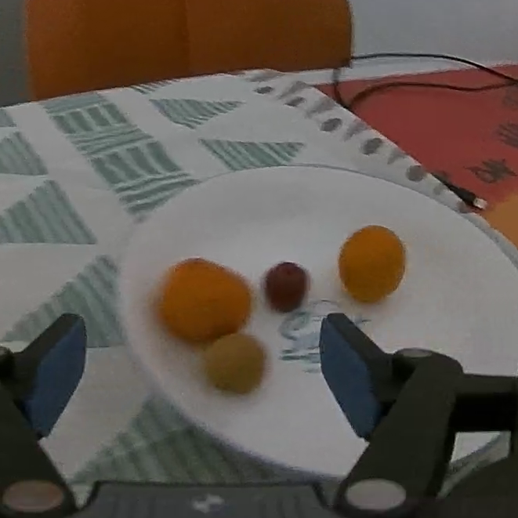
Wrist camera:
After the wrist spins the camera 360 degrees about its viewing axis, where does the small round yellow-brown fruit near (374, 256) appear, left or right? right
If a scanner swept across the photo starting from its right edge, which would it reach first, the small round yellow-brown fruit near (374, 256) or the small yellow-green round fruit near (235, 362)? the small round yellow-brown fruit
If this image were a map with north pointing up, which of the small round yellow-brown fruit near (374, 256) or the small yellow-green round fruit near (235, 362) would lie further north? the small round yellow-brown fruit
